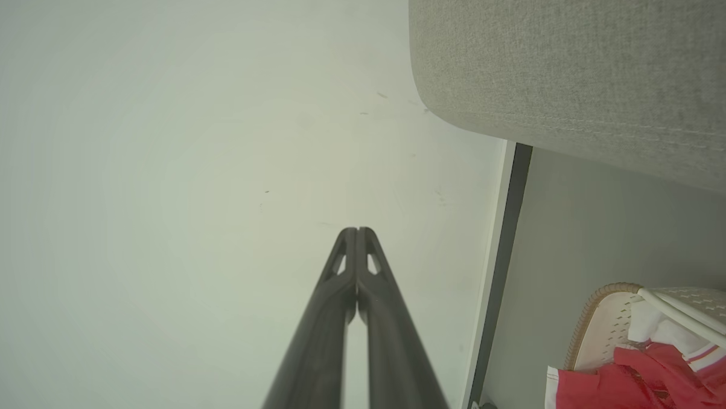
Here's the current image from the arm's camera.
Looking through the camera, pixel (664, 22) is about 108 mm away.
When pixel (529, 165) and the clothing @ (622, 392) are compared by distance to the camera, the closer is the clothing @ (622, 392).
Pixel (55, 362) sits 722 mm from the camera.
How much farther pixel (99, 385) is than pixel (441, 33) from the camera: 474 mm.
